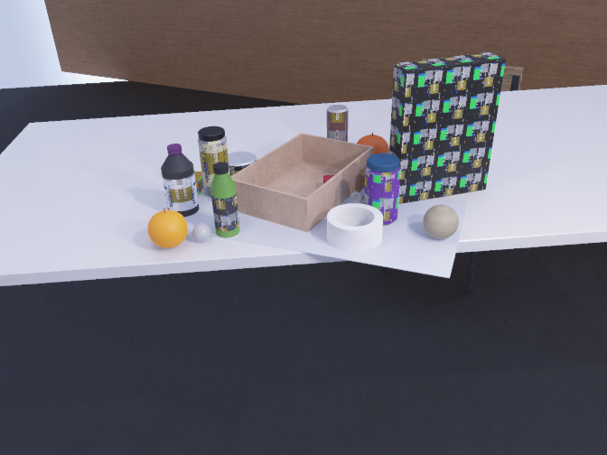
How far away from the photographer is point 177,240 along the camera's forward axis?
1.087m

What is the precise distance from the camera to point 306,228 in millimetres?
1146

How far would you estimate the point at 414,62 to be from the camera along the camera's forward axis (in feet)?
3.742

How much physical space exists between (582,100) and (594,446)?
1062mm

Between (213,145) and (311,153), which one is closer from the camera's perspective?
(213,145)

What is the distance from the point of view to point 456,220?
1083mm

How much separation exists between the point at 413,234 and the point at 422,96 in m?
0.273

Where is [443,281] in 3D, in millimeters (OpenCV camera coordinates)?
(613, 236, 2522)

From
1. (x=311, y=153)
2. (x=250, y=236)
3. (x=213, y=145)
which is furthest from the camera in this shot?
(x=311, y=153)

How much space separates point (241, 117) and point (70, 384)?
115.9cm

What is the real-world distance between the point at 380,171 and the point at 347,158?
28.2 centimetres

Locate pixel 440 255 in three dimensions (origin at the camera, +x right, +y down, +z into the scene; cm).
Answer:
(25.4, 5.1, 106.7)

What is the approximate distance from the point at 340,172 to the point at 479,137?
30.2 centimetres

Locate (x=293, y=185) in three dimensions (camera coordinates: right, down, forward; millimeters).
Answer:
(-24, -98, 1329)

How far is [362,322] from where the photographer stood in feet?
7.523

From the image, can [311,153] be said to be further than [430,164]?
Yes

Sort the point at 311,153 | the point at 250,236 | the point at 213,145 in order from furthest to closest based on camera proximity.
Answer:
the point at 311,153 → the point at 213,145 → the point at 250,236

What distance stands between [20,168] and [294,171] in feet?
2.405

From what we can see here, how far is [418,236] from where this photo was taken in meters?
1.124

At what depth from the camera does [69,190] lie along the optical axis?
1348 millimetres

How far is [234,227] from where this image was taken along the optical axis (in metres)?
1.135

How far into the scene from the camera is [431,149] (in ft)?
3.923
